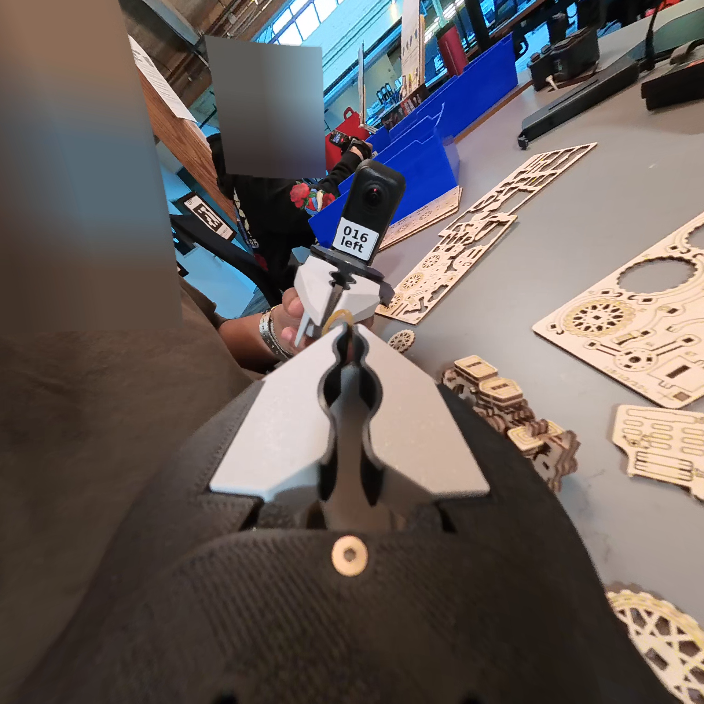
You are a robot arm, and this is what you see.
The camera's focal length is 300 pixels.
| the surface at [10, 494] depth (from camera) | 125 mm |
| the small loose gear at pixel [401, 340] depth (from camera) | 293 mm |
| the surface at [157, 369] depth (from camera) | 206 mm |
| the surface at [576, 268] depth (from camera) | 223 mm |
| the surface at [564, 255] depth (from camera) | 241 mm |
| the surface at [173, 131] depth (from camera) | 1591 mm |
